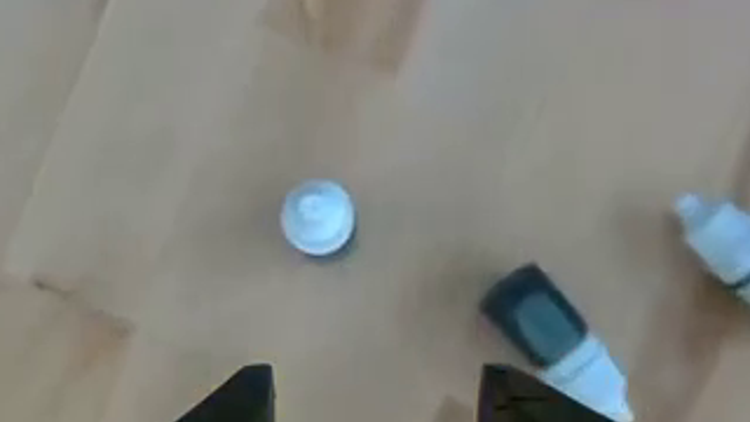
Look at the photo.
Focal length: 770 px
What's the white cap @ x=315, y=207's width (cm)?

1.6 centimeters

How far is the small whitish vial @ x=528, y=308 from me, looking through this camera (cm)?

19.5 centimeters

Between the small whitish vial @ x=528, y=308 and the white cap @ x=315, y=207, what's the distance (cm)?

6.3 centimeters

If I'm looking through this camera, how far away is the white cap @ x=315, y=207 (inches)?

6.8 inches

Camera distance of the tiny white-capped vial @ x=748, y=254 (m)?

0.195 meters

